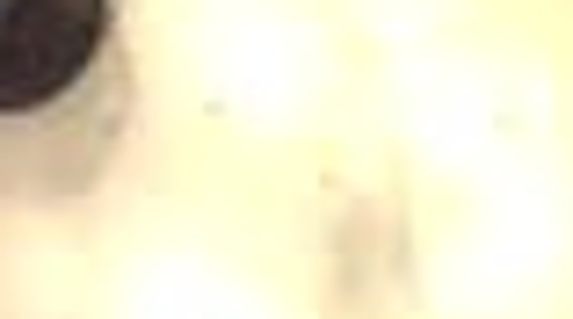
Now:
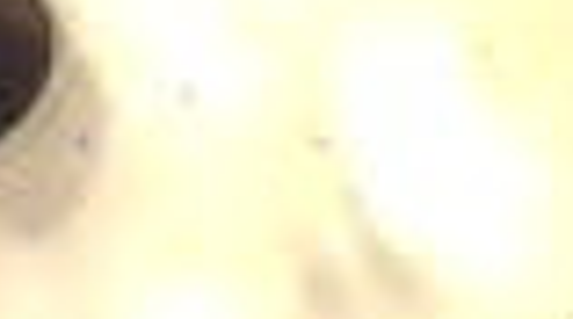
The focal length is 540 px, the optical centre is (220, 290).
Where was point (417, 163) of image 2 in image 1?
[423, 216]
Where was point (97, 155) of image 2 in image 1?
[123, 143]
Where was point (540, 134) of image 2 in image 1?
[548, 215]
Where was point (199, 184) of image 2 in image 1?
[214, 189]
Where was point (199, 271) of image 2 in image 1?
[196, 270]
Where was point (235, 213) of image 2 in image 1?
[241, 224]
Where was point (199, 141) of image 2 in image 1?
[223, 148]
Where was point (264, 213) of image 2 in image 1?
[268, 230]
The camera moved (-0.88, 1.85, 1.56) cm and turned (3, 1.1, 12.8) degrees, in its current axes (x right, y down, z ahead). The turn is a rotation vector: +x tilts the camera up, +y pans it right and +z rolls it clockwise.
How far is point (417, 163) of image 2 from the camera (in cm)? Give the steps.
In image 1: (423, 216)
Lens distortion: too large to triangulate
Depth ≈ 27.4 cm
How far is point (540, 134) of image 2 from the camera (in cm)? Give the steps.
In image 1: (548, 215)
Lens distortion: too large to triangulate
Depth ≈ 26.3 cm
